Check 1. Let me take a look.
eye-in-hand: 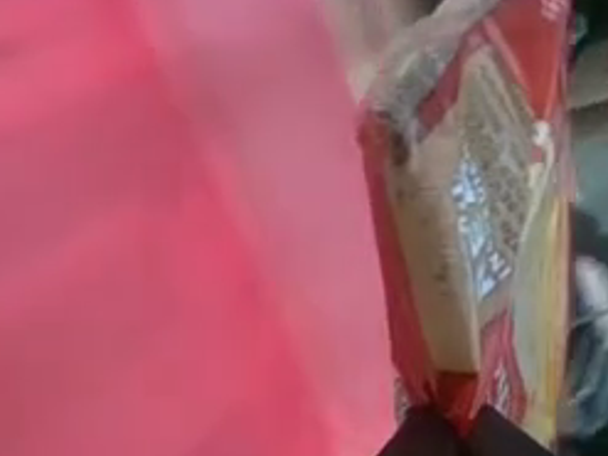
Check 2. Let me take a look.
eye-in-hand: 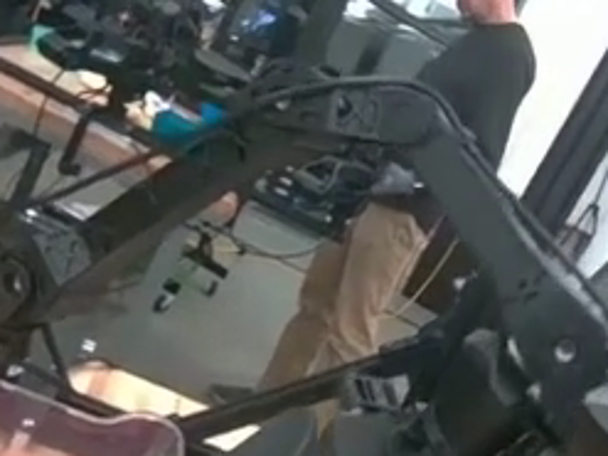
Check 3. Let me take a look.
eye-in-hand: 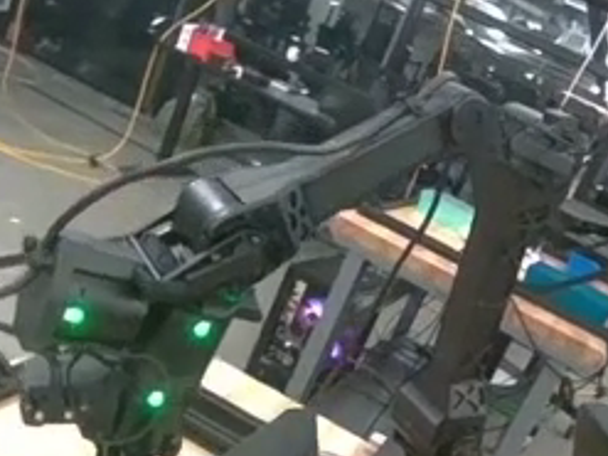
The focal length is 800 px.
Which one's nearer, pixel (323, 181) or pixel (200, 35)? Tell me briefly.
It looks like pixel (323, 181) is nearer.
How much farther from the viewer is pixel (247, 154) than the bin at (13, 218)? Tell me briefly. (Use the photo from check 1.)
I'd say 99mm.
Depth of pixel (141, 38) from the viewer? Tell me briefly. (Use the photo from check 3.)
5563mm or so.
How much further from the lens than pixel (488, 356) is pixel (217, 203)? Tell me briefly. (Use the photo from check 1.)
Around 222mm, I think.
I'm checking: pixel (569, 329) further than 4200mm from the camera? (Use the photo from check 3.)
No.
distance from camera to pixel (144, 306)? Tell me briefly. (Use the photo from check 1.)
281mm, roughly.
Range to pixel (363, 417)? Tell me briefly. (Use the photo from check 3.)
2666mm.
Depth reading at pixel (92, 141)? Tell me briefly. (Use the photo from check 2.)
That's 1927mm.
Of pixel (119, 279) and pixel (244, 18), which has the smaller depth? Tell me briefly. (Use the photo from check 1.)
Pixel (119, 279) is nearer the lens.
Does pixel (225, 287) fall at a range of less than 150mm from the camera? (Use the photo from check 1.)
No.
